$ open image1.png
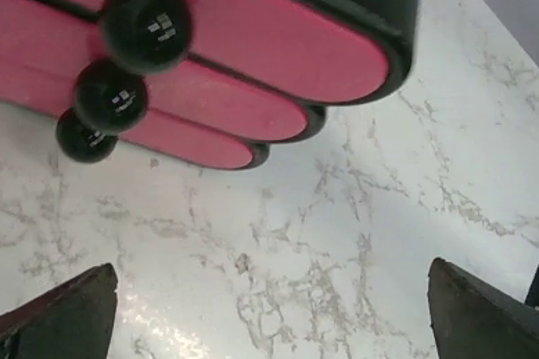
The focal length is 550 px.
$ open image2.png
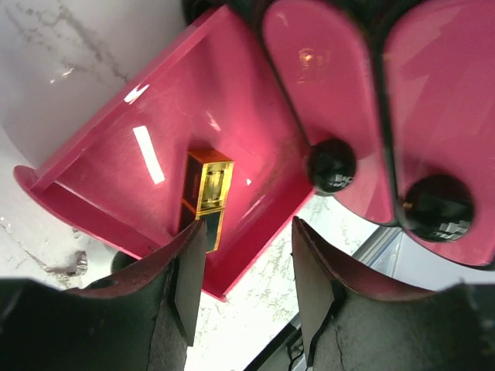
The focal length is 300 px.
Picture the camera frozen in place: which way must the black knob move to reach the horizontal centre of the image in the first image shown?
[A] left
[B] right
B
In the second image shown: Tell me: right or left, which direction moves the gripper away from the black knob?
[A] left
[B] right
A
